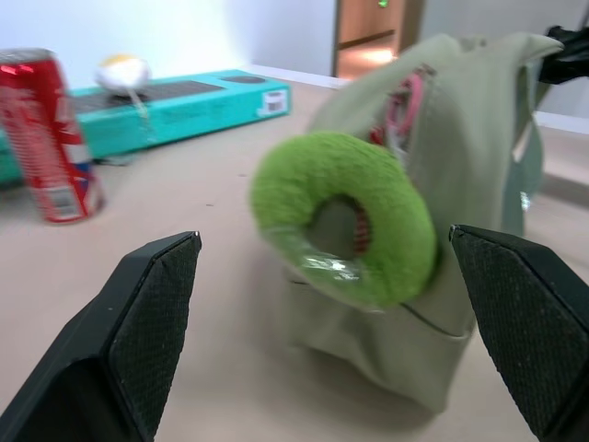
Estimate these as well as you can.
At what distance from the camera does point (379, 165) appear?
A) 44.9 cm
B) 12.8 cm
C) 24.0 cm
B

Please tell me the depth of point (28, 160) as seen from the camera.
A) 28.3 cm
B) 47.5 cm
A

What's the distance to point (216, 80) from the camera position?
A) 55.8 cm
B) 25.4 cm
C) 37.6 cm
A

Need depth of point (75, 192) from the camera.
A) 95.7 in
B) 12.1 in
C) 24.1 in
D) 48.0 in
B

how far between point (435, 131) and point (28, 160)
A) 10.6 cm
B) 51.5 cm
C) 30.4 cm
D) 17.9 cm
C

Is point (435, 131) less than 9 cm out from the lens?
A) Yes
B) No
B

